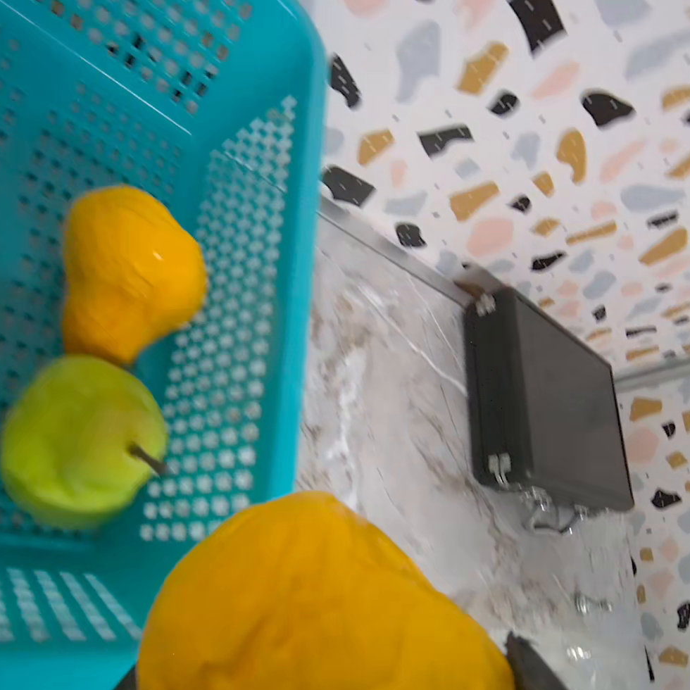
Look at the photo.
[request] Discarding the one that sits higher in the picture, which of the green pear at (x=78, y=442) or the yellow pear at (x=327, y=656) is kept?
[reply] the yellow pear
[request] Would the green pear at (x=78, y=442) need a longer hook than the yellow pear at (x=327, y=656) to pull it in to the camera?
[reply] yes
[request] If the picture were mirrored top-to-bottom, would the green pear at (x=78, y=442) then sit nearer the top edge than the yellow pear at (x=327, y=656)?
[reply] no
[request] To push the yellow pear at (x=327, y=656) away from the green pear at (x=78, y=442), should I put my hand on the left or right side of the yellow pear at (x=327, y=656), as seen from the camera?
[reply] left
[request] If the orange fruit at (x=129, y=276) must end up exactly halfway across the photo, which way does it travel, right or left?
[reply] right
